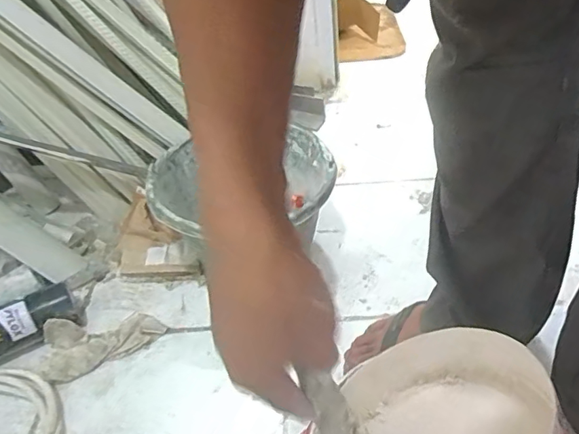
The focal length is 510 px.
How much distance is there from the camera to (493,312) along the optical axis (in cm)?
52.5

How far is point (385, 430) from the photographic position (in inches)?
15.96

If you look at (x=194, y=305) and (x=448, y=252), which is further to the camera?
(x=194, y=305)

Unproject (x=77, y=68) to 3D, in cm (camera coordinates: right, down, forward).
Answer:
(-34.7, -24.6, 89.4)

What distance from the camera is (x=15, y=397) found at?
66.6 cm

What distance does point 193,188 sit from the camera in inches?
30.92

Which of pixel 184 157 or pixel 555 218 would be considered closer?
pixel 555 218

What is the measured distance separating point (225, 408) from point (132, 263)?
0.285 m

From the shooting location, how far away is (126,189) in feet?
2.909

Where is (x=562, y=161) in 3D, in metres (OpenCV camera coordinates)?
(0.269, -0.055, 0.472)

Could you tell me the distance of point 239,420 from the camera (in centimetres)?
61.3

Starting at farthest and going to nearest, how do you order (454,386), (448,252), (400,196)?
(400,196), (448,252), (454,386)

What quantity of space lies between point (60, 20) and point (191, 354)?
577mm

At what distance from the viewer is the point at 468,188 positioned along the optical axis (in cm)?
52.4

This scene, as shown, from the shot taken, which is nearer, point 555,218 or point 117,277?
point 555,218

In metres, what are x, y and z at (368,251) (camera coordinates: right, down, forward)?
(0.127, 0.056, 0.799)

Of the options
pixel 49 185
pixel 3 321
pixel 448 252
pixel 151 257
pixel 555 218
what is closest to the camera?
pixel 555 218

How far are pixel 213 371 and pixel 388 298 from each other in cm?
25.6

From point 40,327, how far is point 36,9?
1.617 feet

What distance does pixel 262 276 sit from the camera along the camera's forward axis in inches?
9.84

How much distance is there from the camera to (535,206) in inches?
19.44

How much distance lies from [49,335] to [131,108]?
16.89 inches

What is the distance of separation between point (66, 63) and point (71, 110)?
7.6cm
